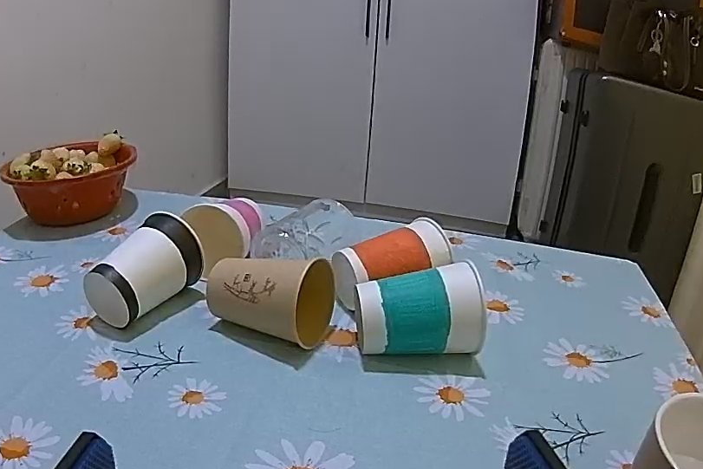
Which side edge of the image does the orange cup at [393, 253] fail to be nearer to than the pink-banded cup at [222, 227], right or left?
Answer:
left
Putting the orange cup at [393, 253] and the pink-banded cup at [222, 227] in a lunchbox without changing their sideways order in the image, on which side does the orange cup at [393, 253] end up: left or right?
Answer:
right
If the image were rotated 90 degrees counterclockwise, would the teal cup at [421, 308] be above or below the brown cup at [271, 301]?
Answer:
above
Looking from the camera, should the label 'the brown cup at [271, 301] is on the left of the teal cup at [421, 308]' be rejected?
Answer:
no
